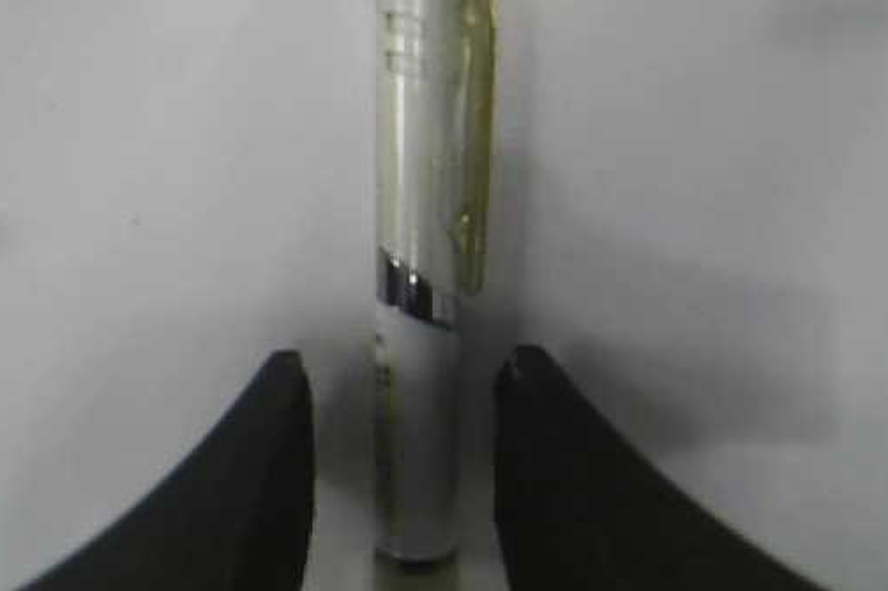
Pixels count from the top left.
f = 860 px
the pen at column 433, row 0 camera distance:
11.3 centimetres
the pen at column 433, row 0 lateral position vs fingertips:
right: 0.5 centimetres
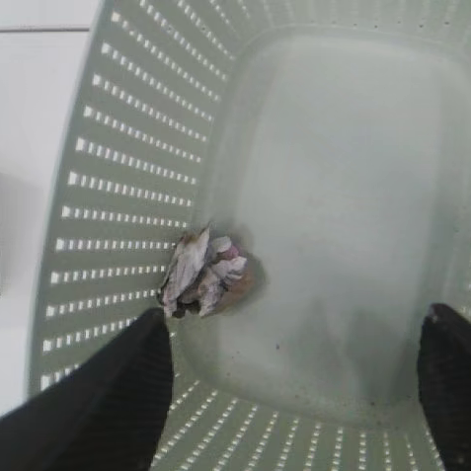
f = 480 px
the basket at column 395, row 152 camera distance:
22.9 centimetres
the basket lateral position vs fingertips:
right: 5.1 centimetres
